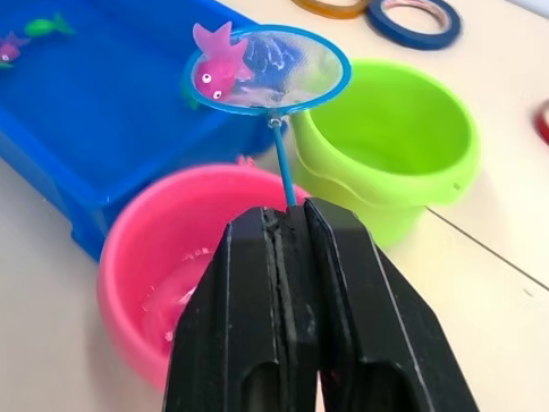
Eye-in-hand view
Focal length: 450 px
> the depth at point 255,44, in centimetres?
Estimated at 23.1 cm.
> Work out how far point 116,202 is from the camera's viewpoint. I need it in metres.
I'd estimate 0.227 m.
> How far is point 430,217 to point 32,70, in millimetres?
roughly 351 mm
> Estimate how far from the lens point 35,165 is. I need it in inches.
Depth: 9.7 in.
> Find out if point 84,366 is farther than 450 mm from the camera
nope
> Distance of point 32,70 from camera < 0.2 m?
nope
